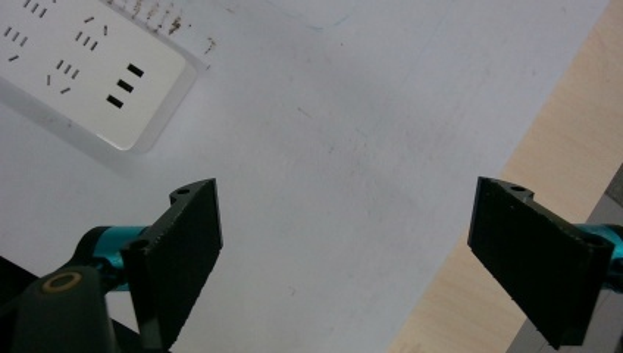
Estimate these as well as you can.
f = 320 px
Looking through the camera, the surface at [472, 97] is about 28.4cm away.
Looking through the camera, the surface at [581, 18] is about 29.0cm away.
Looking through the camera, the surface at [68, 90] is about 23.5cm away.
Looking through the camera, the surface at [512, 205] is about 8.5cm away.
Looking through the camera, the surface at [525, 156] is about 29.3cm away.
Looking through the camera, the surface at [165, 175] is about 26.9cm away.
